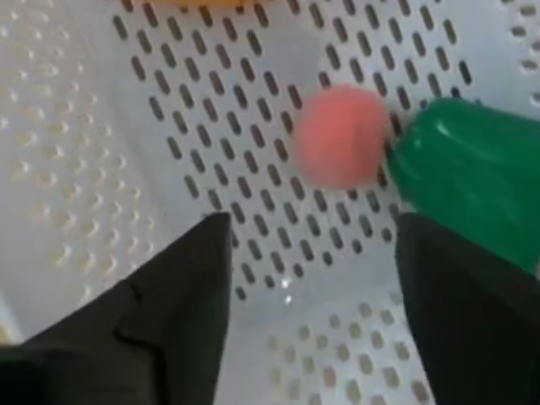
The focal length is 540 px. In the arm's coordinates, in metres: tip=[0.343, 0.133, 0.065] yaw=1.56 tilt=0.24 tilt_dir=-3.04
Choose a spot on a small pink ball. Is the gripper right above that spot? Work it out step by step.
Small pink ball: at (341, 135)
Going straight down, the gripper lands at: (313, 189)
Offset right in the image: about 0.007 m
Offset up in the image: about 0.017 m
Image right, in the arm's axes = (cos(yaw), sin(yaw)) = (cos(1.56), sin(1.56)) = (0.011, 1.000)
Image up, in the arm's axes = (-sin(yaw), cos(yaw)) = (-1.000, 0.011)
Move = offset right * image right + offset up * image up = 0.007 * (0.011, 1.000) + 0.017 * (-1.000, 0.011) = (-0.017, 0.007) m
Goal = tip + move = (0.343, 0.133) + (-0.017, 0.007) = (0.326, 0.140) m
Distance to move = sqrt((-0.017)^2 + 0.007^2) = 0.018 m
Lined up (within 0.02 m)? 0.018 < 0.02, so yes
